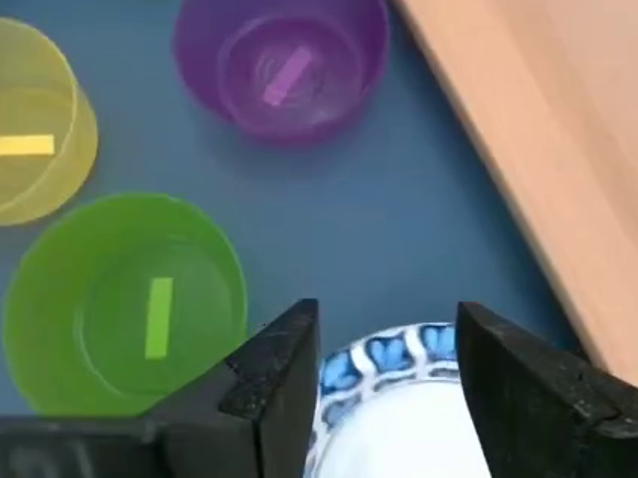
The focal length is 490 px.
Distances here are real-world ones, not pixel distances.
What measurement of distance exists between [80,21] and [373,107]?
0.664 ft

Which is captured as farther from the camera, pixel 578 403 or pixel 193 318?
pixel 193 318

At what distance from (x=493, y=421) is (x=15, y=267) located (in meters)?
0.284

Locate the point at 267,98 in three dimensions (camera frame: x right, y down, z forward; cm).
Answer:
(-3.0, -8.3, 29.1)

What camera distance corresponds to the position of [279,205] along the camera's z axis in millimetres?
273

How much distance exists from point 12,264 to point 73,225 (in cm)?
5.8

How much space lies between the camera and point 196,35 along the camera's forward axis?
0.302m

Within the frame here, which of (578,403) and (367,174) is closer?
(578,403)

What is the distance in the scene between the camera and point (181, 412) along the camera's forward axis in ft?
0.201

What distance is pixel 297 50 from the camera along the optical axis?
0.299m

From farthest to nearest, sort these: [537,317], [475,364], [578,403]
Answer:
[537,317] > [475,364] > [578,403]

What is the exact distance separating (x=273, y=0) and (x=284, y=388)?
0.967ft

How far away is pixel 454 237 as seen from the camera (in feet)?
0.851

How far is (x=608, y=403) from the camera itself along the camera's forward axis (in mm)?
61

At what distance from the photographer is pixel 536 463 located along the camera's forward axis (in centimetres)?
6.8

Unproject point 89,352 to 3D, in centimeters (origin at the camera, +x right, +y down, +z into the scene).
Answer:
(-11.9, 5.9, 25.9)

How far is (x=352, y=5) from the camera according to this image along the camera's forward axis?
29.7 cm

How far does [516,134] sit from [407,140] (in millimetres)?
62

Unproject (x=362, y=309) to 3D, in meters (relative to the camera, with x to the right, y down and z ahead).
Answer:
(0.023, 0.036, 0.252)

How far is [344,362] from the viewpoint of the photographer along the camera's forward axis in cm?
20.9

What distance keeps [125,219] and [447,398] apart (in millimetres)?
185

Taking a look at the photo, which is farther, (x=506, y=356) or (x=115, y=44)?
(x=115, y=44)

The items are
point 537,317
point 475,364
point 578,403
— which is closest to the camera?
point 578,403
